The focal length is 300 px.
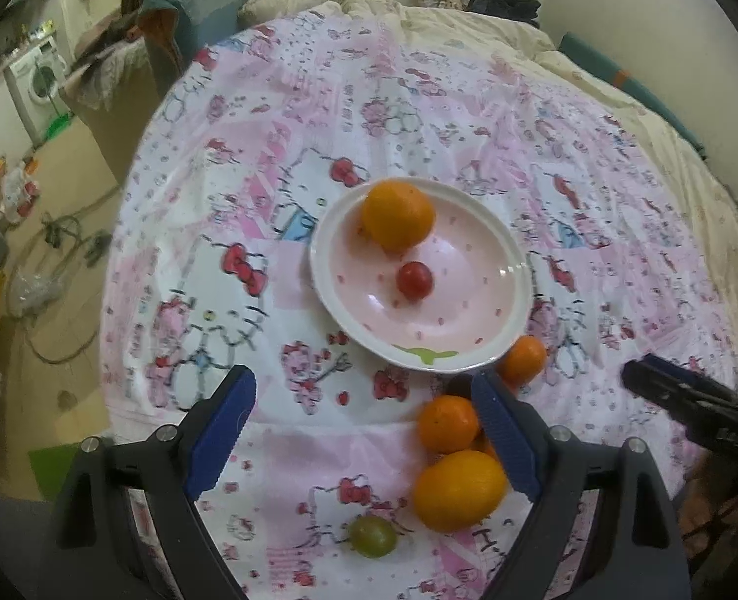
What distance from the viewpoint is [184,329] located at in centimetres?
19.1

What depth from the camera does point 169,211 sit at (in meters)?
0.244

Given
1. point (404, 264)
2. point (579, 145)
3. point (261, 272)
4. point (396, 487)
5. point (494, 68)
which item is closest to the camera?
point (396, 487)

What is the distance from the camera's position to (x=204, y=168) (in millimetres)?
256

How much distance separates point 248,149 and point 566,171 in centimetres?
44.9

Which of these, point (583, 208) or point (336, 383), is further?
point (583, 208)

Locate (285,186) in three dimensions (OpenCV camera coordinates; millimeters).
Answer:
(-82, -110, 273)

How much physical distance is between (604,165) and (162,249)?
2.348ft

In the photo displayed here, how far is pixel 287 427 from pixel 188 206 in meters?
0.215

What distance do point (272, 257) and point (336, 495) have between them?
18.6 centimetres

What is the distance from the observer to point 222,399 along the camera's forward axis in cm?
8.6

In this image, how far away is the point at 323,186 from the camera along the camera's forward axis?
0.292m

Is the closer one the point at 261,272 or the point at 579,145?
the point at 261,272

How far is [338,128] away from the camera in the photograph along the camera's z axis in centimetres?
33.6

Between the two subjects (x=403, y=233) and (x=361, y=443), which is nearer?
(x=361, y=443)

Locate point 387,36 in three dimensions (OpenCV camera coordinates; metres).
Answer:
(0.045, -0.558, 0.463)

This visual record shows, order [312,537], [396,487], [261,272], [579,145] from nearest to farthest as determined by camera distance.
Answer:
1. [312,537]
2. [396,487]
3. [261,272]
4. [579,145]

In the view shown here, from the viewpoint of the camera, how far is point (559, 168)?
0.367 meters

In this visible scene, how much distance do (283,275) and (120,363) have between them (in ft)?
0.548

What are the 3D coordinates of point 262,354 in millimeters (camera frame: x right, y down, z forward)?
(-73, 38, 198)

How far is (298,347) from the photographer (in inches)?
8.49

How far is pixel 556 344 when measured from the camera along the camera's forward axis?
25.1 cm

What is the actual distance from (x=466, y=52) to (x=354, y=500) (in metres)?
0.927
